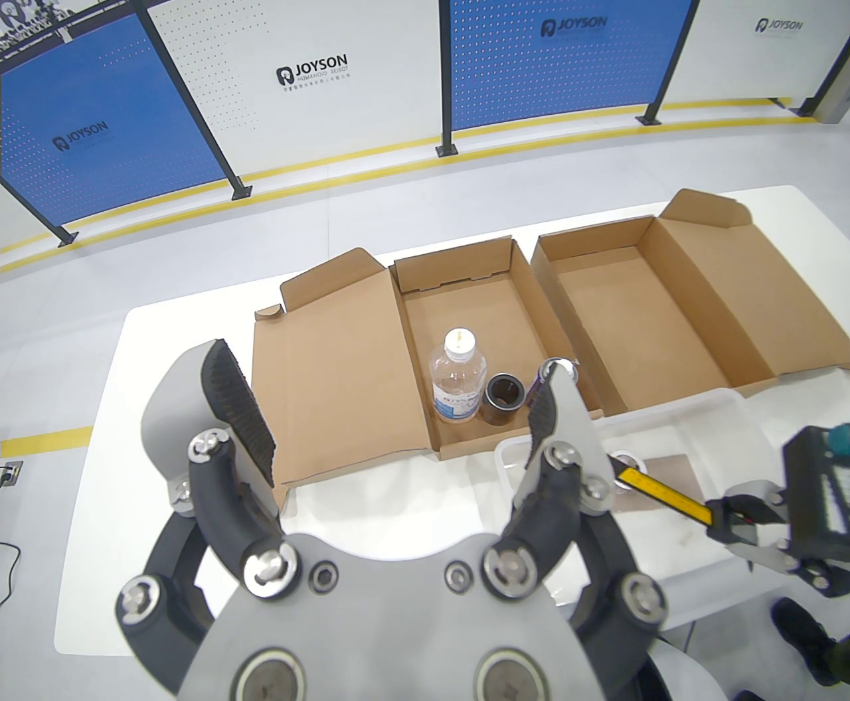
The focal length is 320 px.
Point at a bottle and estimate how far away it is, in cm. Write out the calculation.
Pixel: (459, 366)
Opposite edges: (432, 379), (485, 371)
Size in the image = √((485 - 432)² + (379 - 371)²) = 54 px
Real size ≈ 6.0 cm
Distance from the camera = focal length · real size / size in the image = 320 · 6.0 / 54 = 35.6 cm
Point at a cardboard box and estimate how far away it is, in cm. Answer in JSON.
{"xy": [340, 376], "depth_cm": 47.5}
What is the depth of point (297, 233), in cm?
194.1
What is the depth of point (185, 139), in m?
1.917
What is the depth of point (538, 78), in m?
1.906
